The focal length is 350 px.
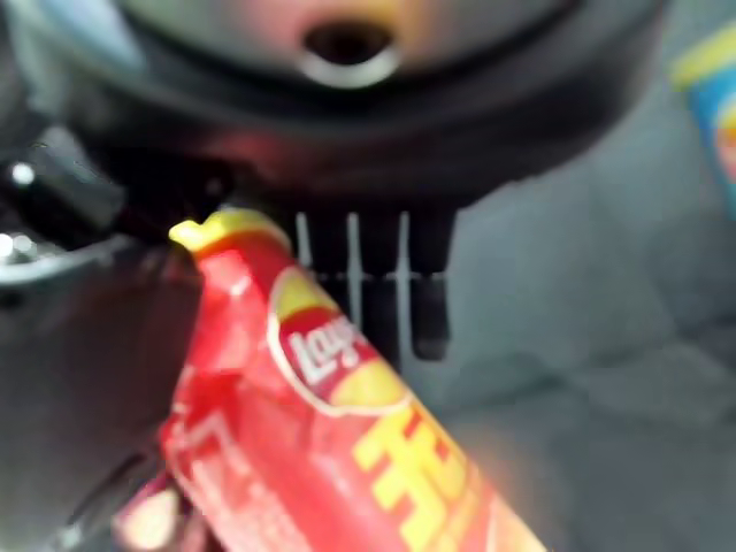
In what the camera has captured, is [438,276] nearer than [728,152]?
Yes

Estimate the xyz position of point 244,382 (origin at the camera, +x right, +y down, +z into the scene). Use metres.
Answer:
(-0.027, 0.021, 0.077)

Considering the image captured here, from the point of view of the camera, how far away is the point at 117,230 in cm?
5.4

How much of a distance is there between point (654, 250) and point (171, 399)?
13.41 inches

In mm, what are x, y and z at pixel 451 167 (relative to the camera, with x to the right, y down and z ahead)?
(15, -22, 62)

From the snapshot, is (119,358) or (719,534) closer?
(119,358)

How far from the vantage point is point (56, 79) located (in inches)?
1.90

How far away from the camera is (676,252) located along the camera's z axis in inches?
10.69

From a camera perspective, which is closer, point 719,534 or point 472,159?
point 472,159

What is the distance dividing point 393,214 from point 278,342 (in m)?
0.047

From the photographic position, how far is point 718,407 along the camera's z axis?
8.96 inches

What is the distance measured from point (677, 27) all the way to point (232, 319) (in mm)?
362

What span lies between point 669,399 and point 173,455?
12.62 inches

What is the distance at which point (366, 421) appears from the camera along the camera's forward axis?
3.13 inches

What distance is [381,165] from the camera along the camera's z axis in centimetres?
6.1

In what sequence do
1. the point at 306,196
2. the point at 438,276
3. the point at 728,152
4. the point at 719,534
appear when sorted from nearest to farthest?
the point at 306,196
the point at 438,276
the point at 719,534
the point at 728,152

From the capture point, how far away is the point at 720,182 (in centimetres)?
25.8

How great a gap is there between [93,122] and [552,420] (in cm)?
35.0

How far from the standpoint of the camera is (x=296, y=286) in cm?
9.0

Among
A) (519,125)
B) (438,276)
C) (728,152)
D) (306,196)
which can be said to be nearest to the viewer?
(519,125)

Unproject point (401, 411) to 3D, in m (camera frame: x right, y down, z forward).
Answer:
(0.009, 0.030, 0.086)

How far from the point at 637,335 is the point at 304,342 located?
31.8 centimetres

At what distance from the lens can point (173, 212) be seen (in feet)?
0.204
